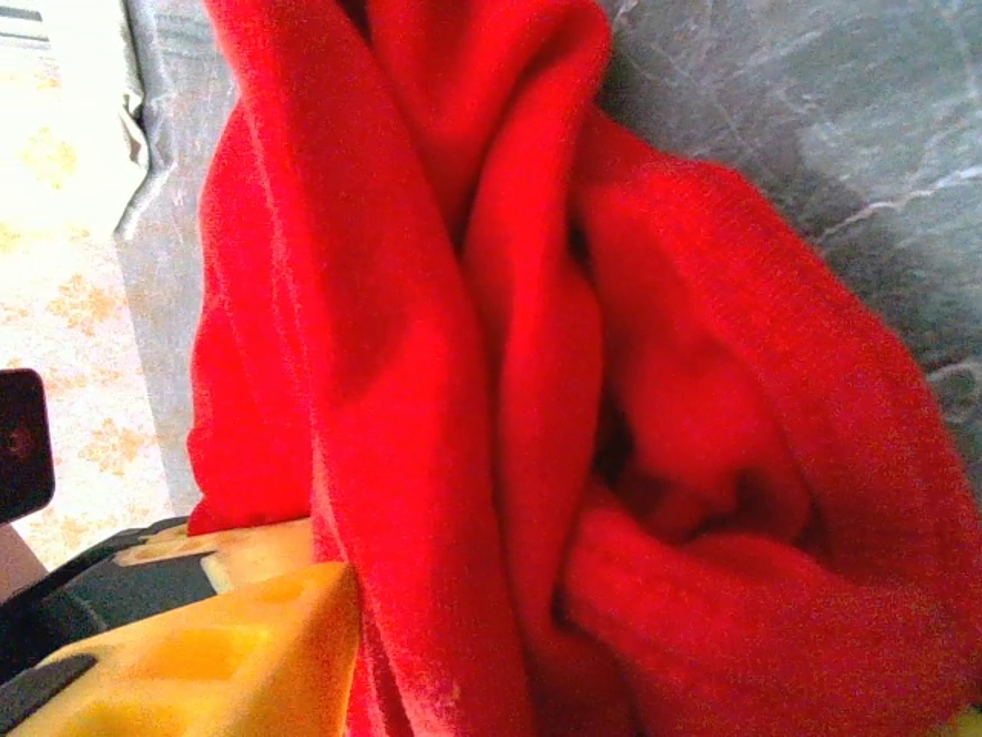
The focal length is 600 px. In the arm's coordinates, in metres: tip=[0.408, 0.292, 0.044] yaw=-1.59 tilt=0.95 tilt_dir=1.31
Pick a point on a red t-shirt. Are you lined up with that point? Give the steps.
Red t-shirt: pixel (461, 384)
Going straight down, the gripper lands at: (604, 541)
Offset right in the picture ≈ 0.005 m (as if seen from straight overhead; perspective puts the point's pixel left of the landing spot)
Offset up in the picture ≈ 0.037 m
Picture right, in the arm's axes = (cos(yaw), sin(yaw)) = (cos(-1.59), sin(-1.59)) = (-0.019, -1.000)
Picture up, in the arm's axes = (-sin(yaw), cos(yaw)) = (1.000, -0.019)
Move = offset right × picture right + offset up × picture up = 0.005 × (-0.019, -1.000) + 0.037 × (1.000, -0.019) = (0.037, -0.006) m
Goal = tip + move = (0.408, 0.292) + (0.037, -0.006) = (0.445, 0.286) m
Distance to move = √(0.037² + (-0.006)²) = 0.037 m
Lined up (within 0.02 m)? 0.037 ≥ 0.02, so no
